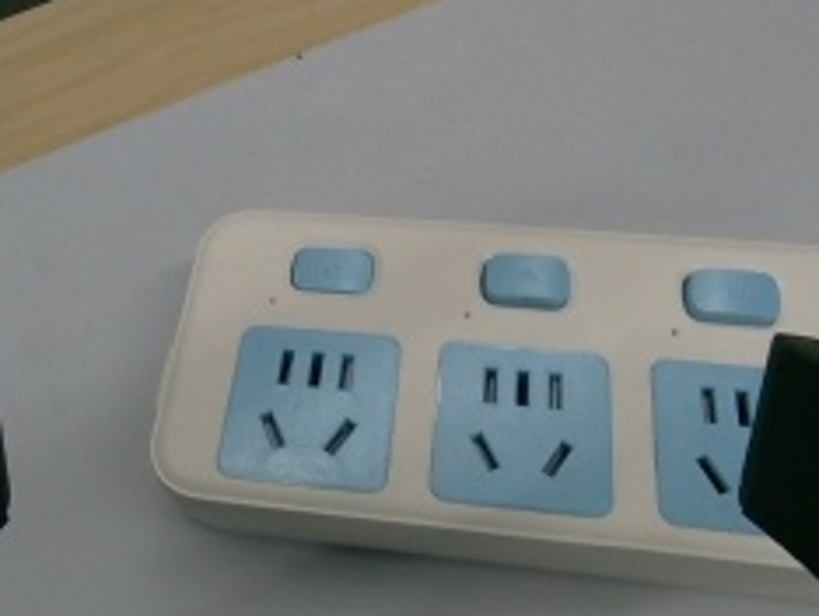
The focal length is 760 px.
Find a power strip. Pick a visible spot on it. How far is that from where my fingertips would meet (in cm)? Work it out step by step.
Where the fingertips would meet: at (386, 363), depth: about 11.2 cm
Power strip: at (456, 390), depth: about 15.3 cm
Forward = object depth - fingertip depth = 15.3 - 11.2 = 4.1 cm
Right of the fingertips: about 1.8 cm
Down from the fingertips: about 0.6 cm
Total distance = sqrt(forward^2 + right^2 + down^2) = sqrt(4.1^2 + 1.8^2 + 0.6^2) = 4.5 cm
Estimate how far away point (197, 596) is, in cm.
16.8
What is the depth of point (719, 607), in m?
0.16
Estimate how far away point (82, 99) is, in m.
0.27
